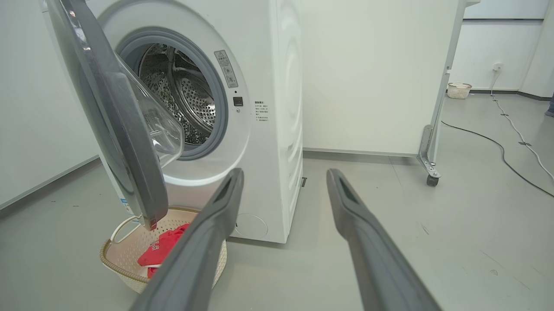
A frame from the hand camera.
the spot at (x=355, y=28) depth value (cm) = 85.7
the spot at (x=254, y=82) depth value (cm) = 45.2
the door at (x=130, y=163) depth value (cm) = 28.1
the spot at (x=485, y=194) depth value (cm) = 83.8
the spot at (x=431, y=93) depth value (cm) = 88.8
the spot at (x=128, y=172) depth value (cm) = 28.8
